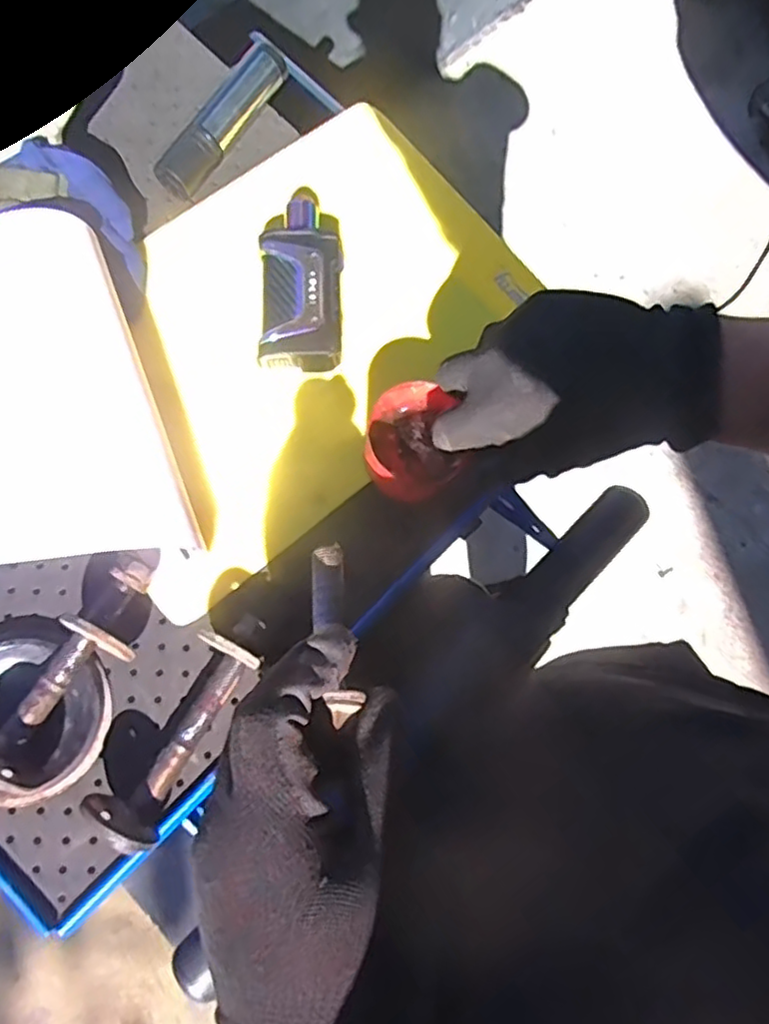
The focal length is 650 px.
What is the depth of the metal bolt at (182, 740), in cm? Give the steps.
Edge pixels: (260, 624), (106, 839)
Actual span ≈ 15.0 cm
Span in the image = √((260 − 106)² + (839 − 624)²) = 264 px
Distance = focal length × actual span ÷ span in the image = 650 × 15.0 ÷ 264 = 36.9 cm
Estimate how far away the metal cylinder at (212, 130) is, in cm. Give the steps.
Edge pixels: (278, 49), (166, 191)
Actual span ≈ 12.8 cm
Span in the image = √((278 − 166)² + (191 − 49)²) = 181 px
Distance = focal length × actual span ÷ span in the image = 650 × 12.8 ÷ 181 = 46.0 cm
